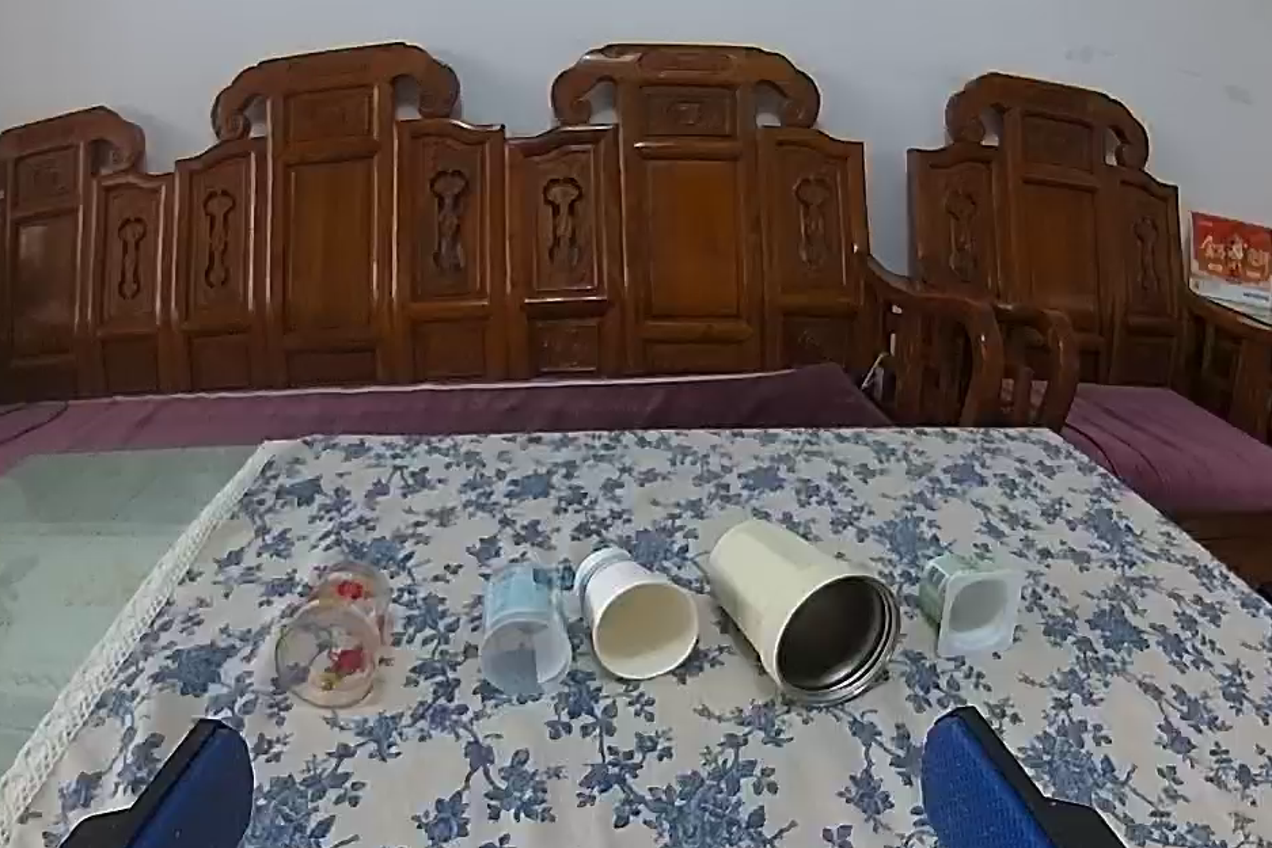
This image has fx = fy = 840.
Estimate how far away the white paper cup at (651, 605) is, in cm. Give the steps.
Physical size ≈ 7.1 cm
Edges: (585, 625), (690, 594)
Apparent size = √((690 - 585)² + (625 - 594)²) = 109 px
Depth = focal length × physical size / apparent size = 840 × 7.1 / 109 = 54.7 cm
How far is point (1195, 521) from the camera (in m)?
1.04
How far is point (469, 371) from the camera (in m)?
1.59
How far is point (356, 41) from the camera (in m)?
1.48
